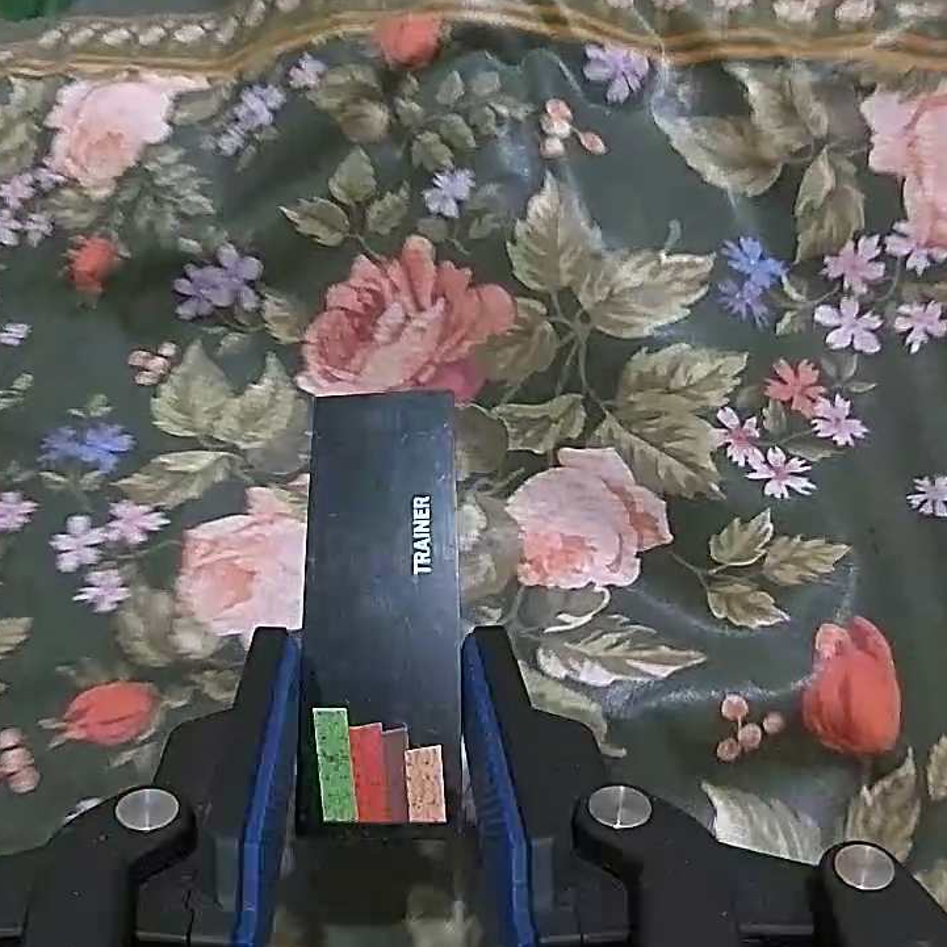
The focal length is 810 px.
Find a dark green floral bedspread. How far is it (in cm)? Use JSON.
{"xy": [913, 461], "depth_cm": 14.8}
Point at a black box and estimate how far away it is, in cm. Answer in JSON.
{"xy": [380, 550], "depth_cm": 12.4}
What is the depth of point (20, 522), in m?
0.202
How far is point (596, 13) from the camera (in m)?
0.194
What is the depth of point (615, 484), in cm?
16.8
